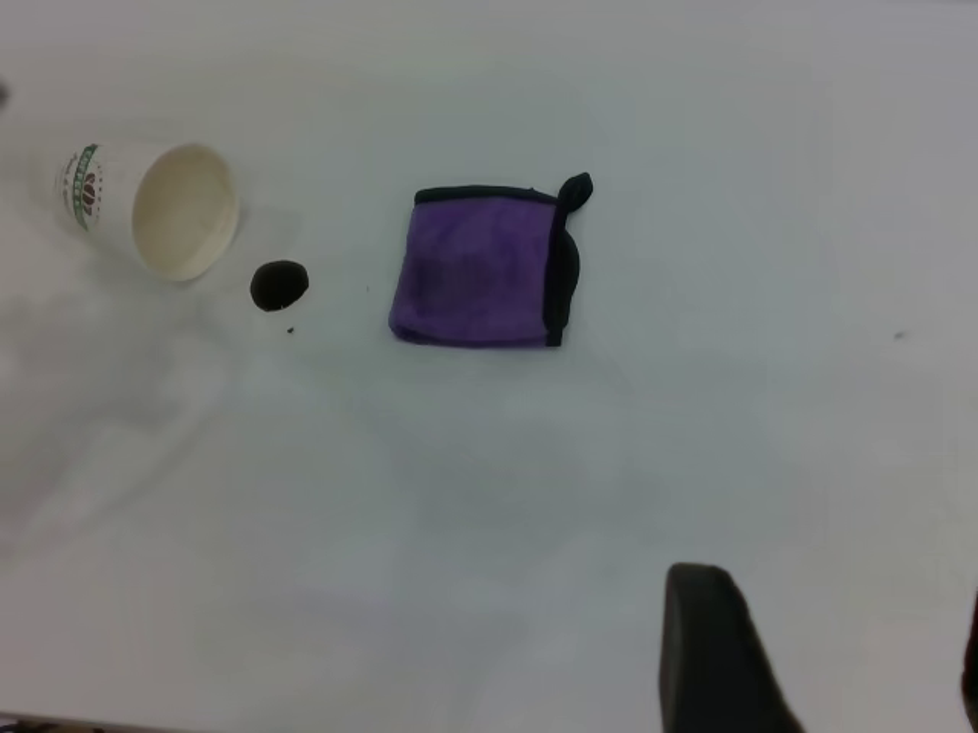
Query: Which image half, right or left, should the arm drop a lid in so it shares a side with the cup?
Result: left
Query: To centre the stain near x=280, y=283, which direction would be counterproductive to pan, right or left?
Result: right
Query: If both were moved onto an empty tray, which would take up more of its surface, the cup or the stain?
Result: the cup
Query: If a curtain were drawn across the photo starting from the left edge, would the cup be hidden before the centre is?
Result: yes
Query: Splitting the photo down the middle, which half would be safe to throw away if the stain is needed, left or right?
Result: right
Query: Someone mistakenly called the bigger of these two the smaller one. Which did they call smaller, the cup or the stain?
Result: the cup
